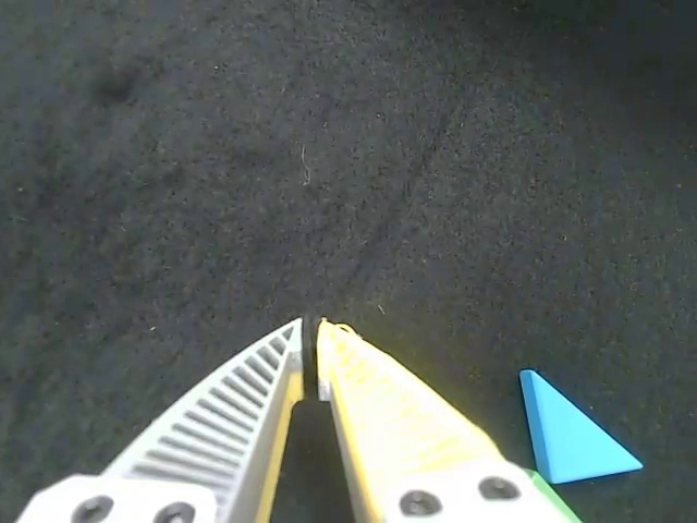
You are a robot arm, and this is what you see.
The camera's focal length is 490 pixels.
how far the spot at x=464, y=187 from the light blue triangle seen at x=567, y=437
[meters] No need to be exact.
0.09 m

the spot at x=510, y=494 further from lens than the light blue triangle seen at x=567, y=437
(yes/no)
no

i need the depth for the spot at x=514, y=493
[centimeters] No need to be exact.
7 cm

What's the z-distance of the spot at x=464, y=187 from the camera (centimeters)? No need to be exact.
18 cm

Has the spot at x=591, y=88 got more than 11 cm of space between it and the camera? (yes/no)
yes

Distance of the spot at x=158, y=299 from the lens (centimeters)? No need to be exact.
15 cm

